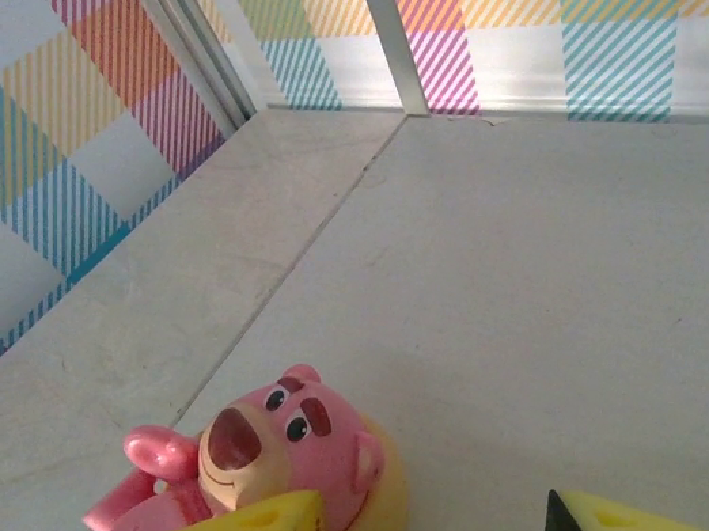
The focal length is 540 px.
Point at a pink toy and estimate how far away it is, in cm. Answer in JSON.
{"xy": [291, 436], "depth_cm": 9.4}
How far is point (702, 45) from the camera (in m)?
0.393
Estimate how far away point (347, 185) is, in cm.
50.3
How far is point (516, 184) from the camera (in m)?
0.181
